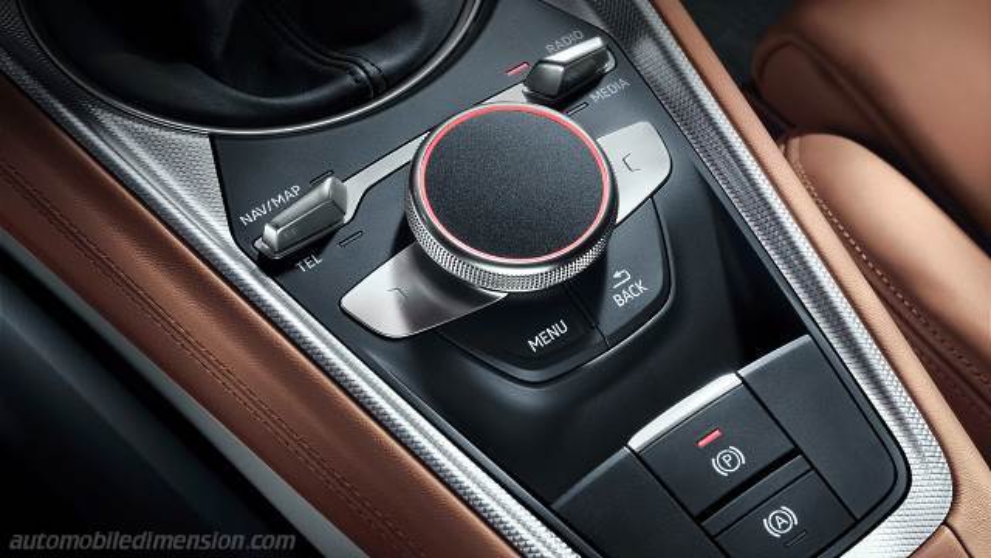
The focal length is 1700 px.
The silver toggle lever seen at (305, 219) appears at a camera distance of forty-one centimetres.
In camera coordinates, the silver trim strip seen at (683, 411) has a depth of forty-one centimetres.
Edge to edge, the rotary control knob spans five centimetres.
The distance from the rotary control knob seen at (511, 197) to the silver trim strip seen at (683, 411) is seven centimetres.
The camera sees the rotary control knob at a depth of forty centimetres.
